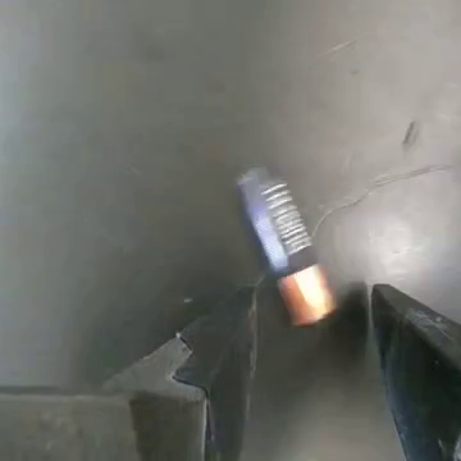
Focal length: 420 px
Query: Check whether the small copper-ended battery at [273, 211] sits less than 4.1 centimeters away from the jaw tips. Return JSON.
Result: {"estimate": true}
